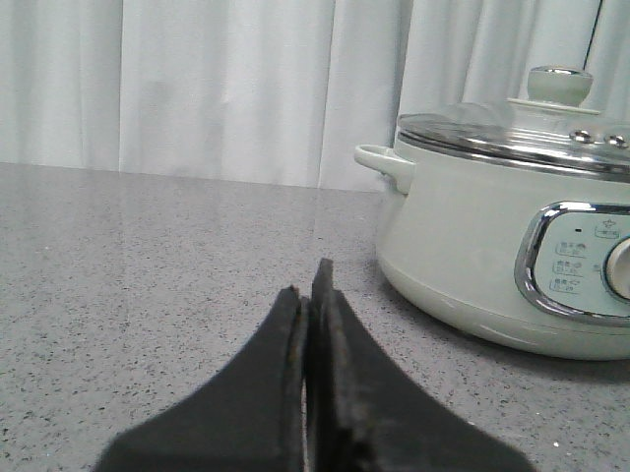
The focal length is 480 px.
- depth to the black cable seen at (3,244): can't see any black cable
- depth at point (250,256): 47 centimeters
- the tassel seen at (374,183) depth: not in frame
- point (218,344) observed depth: 32 centimeters
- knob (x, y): (559,86)
